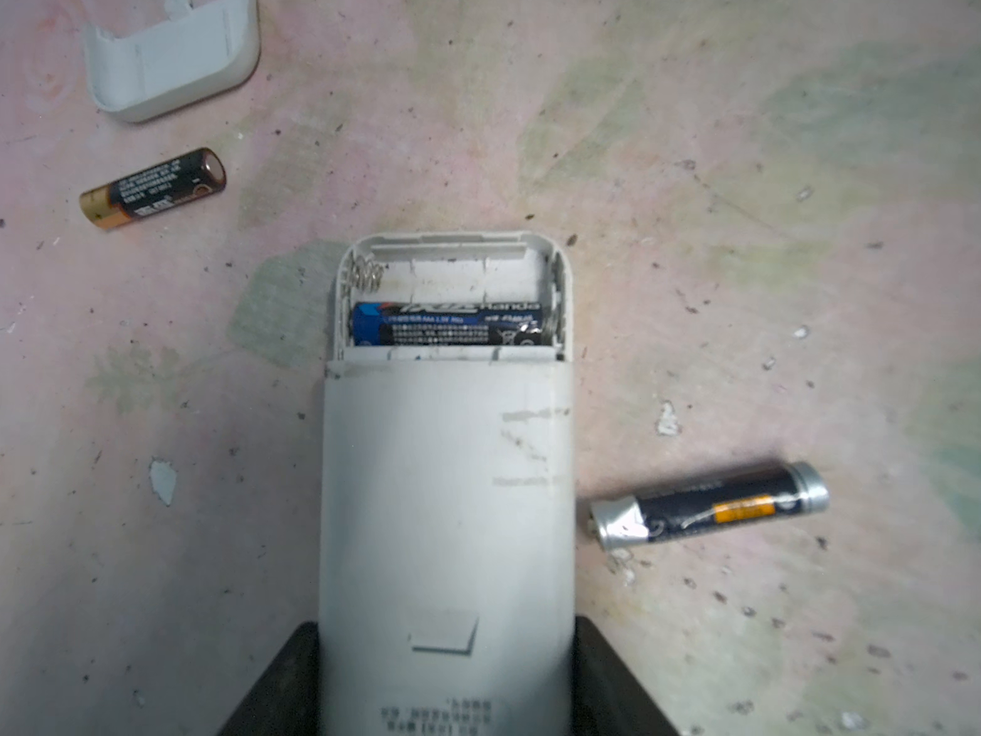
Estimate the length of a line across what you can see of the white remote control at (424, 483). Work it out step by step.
Physical size ~ 5.3 cm
Endpoints: (322, 483), (574, 483)
Size in pixels = 574 - 322 = 252 px
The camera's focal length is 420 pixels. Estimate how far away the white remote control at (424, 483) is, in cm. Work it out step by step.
Depth = focal length * physical size / size in pixels = 420 * 5.3 / 252 = 8.8 cm
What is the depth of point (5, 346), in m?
0.14
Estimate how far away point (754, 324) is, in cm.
9.2
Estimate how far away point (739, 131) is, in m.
0.09
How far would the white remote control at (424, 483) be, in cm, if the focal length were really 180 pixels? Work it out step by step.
Depth = focal length * physical size / size in pixels = 180 * 5.3 / 252 = 3.8 cm
